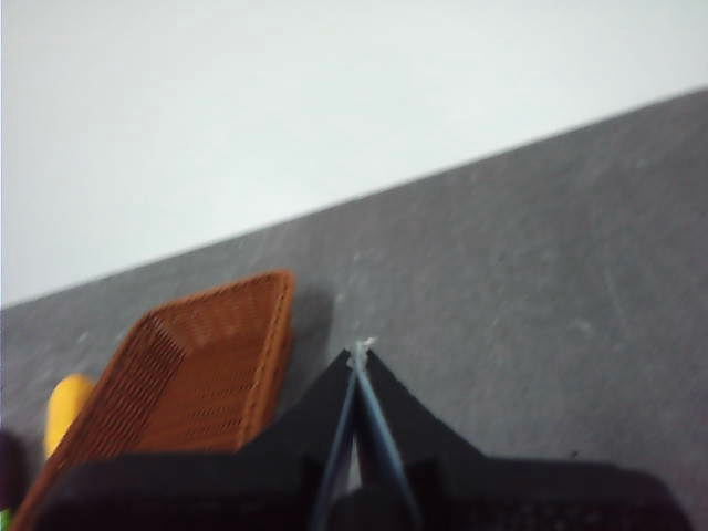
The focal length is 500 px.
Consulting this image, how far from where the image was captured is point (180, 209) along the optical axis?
0.82 m

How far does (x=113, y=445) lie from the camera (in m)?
0.45

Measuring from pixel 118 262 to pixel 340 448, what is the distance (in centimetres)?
90.1

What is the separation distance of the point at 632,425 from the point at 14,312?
0.98m

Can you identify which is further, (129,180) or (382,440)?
(129,180)

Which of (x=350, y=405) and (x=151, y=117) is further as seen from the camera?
(x=151, y=117)

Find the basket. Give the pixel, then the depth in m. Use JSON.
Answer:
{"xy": [189, 382], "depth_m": 0.527}

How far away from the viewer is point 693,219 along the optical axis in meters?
0.47

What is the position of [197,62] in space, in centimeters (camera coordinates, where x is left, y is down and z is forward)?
(22.8, -27.8, 69.1)

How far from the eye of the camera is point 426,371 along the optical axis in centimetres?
42.9

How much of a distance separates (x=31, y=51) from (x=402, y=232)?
1.873ft

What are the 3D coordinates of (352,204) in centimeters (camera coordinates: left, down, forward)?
(1.7, -9.5, 78.5)

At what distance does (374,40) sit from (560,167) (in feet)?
0.97

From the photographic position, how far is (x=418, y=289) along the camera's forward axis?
53.4cm

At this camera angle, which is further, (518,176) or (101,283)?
(101,283)

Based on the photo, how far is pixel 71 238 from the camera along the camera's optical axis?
0.86 meters

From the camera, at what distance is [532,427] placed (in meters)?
0.35

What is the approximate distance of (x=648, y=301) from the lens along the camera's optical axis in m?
0.41
